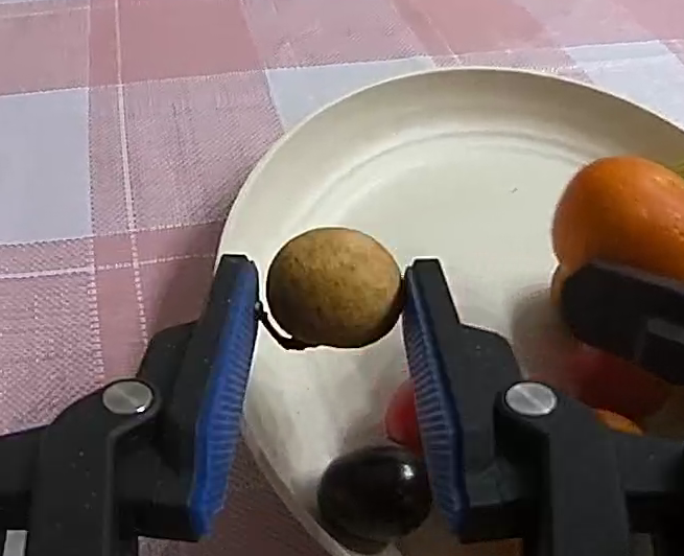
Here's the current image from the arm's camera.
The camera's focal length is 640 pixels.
**Estimate how far the small brown round fruit at x=334, y=287 lies from the spot at pixel x=93, y=116 in the physical scene.
[a] 0.094 meters
[b] 0.181 meters**
b

**Which object lies further away from the lens, the cream plate at x=452, y=122 or the small brown round fruit at x=334, y=287?
[a] the cream plate
[b] the small brown round fruit**
a

**Give the depth of the spot at pixel x=236, y=26 relative to the camera.
[a] 0.228 meters
[b] 0.320 meters**
b

**Which lies at the greater depth: the spot at pixel x=641, y=75 or the spot at pixel x=136, y=461?
[a] the spot at pixel x=641, y=75
[b] the spot at pixel x=136, y=461**
a

**how far away is the spot at pixel x=641, y=75 from the spot at pixel x=236, y=26
[a] 1.544 meters
[b] 0.835 meters
[c] 0.452 meters
[d] 0.245 meters**
d

